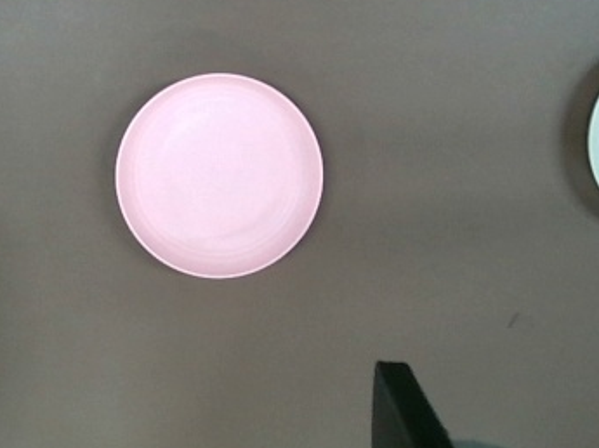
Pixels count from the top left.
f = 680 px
Guess how far the pink plate is from the lens. In m, please.
=> around 0.661 metres
Quick check: width of the pink plate? In m, please.
=> around 0.196 metres
